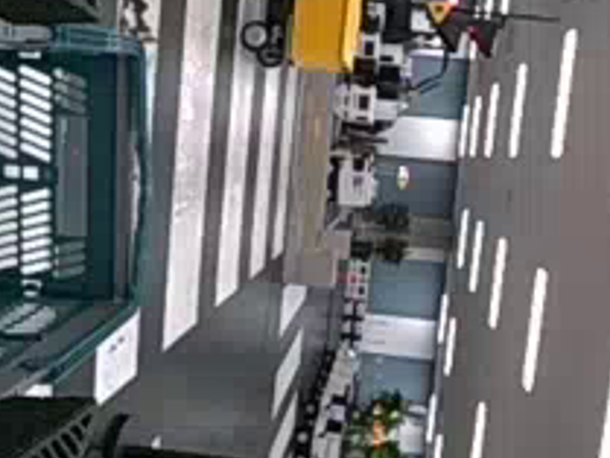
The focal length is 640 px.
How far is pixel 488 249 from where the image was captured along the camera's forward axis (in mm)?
9578

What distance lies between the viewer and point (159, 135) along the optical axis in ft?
9.60

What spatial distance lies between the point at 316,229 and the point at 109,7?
5.74 metres

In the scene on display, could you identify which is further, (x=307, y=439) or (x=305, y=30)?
(x=307, y=439)

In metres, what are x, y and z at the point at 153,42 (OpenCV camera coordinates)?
(-0.647, -0.804, 2.729)

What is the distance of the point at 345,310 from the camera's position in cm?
1429.3

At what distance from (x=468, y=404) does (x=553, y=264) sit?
447.6 cm

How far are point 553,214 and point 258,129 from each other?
10.338ft

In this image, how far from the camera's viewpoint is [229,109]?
3.99 meters

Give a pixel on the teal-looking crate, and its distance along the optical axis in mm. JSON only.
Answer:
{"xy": [103, 156], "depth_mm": 457}

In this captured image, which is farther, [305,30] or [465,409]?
[465,409]

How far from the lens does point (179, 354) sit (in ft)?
11.80

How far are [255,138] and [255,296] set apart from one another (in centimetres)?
141.8

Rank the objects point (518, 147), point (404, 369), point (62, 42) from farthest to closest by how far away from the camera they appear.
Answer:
point (404, 369)
point (518, 147)
point (62, 42)

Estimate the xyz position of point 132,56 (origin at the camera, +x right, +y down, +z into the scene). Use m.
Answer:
(-0.120, -0.121, 0.448)

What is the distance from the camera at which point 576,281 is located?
5.20 m

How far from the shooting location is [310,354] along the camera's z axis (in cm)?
1036.4

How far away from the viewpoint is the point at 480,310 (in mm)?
9720
